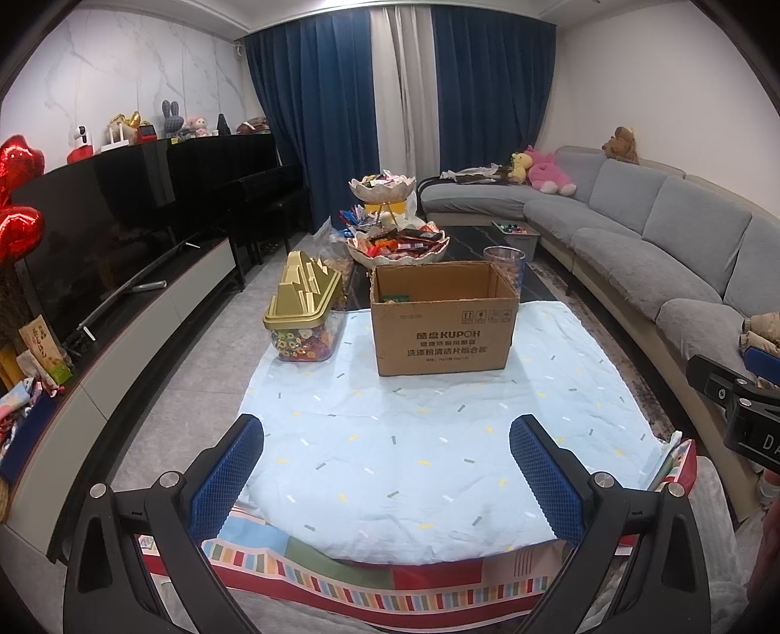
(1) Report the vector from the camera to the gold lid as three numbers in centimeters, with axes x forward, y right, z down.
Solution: (52.7, -15.3, -5.2)
